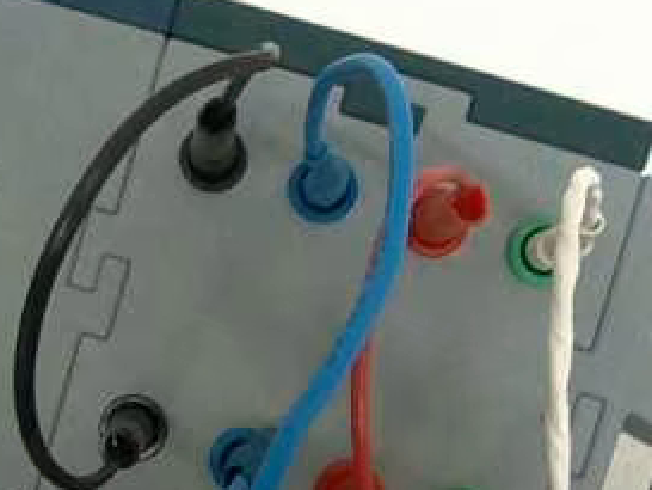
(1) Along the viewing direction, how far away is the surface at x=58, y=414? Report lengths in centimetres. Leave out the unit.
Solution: 20
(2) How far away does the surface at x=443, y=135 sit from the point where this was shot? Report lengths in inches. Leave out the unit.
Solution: 8
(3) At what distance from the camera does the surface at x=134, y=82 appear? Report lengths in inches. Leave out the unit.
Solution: 8
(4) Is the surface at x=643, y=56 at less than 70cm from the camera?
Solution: Yes
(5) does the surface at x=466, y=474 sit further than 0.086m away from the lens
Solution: Yes
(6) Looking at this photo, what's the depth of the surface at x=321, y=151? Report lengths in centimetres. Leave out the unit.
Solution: 20
